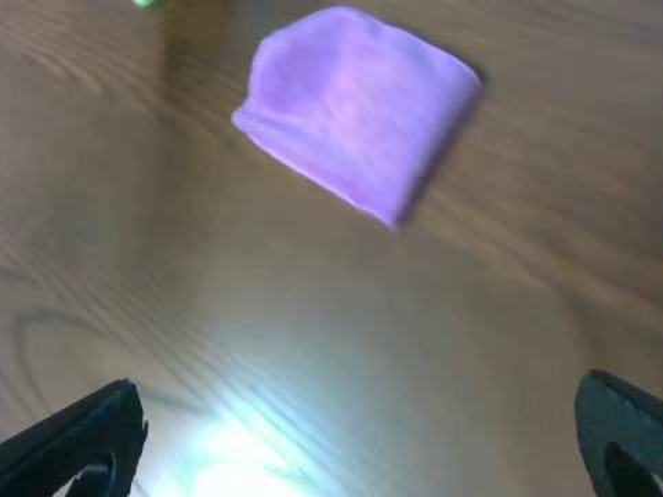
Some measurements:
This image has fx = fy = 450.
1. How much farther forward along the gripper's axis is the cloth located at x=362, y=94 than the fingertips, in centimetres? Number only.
26.0
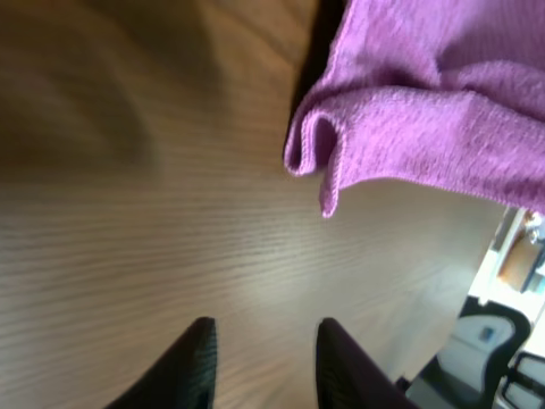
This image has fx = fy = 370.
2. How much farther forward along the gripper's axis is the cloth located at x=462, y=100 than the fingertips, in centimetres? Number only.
15.5
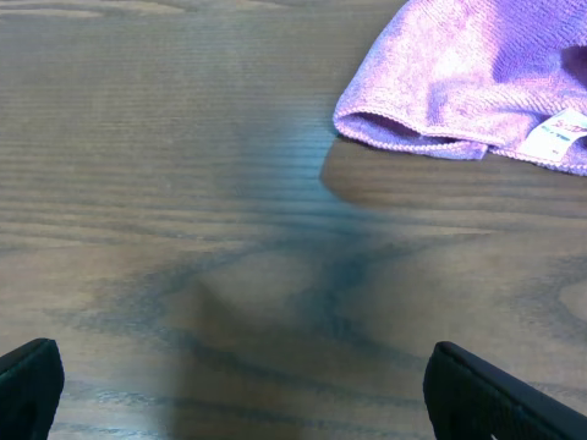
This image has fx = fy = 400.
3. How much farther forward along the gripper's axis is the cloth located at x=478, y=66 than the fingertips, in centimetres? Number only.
17.6
